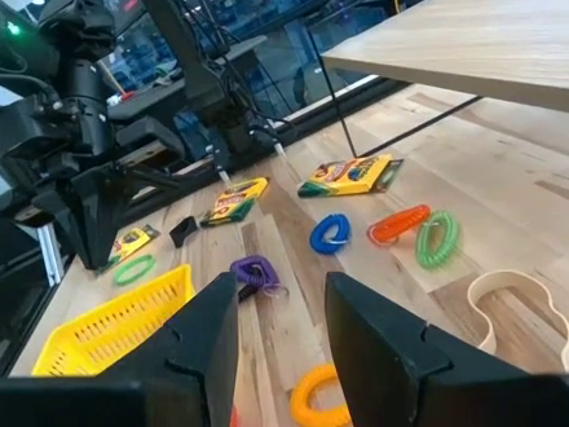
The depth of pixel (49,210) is 34 centimeters.
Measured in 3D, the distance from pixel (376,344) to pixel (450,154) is 44 centimeters.
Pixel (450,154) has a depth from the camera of 47 centimeters.
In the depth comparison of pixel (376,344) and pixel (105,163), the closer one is pixel (376,344).
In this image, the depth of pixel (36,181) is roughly 34 centimeters.
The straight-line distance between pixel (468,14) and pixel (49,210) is 39 centimeters.
